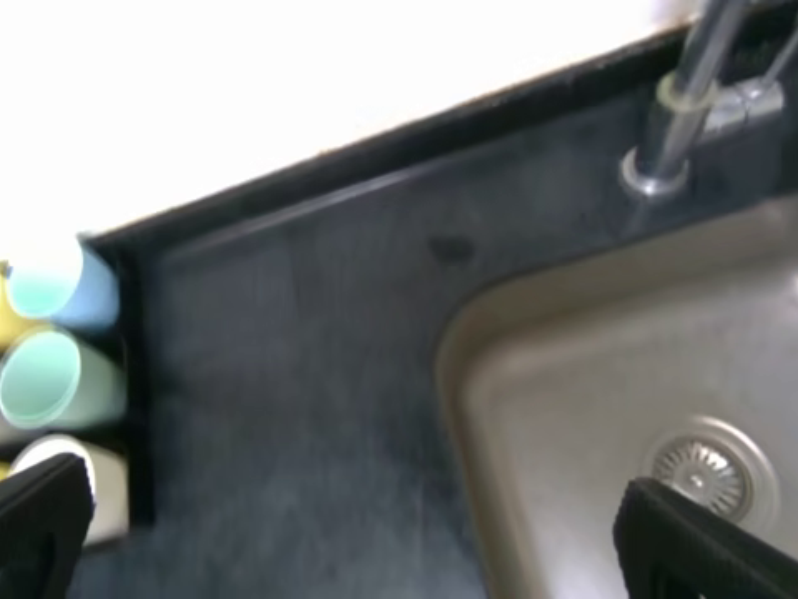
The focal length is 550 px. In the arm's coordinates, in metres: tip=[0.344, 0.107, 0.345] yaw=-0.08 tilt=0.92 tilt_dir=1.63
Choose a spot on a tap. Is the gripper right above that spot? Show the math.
Tap: pixel (680, 100)
Where the gripper would land: (479, 477)
Offset right in the picture ≈ 0.156 m
Offset up in the picture ≈ 0.246 m
Picture right, in the arm's axes = (cos(yaw), sin(yaw)) = (cos(-0.08), sin(-0.08)) = (0.997, -0.080)
Picture up, in the arm's axes = (-sin(yaw), cos(yaw)) = (0.080, 0.997)
Move = offset right × picture right + offset up × picture up = 0.156 × (0.997, -0.080) + 0.246 × (0.080, 0.997) = (0.175, 0.233) m
Goal = tip + move = (0.344, 0.107) + (0.175, 0.233) = (0.519, 0.340) m
Distance to move = √(0.175² + 0.233²) = 0.291 m
Lined up (within 0.02 m)? 0.291 ≥ 0.02, so no
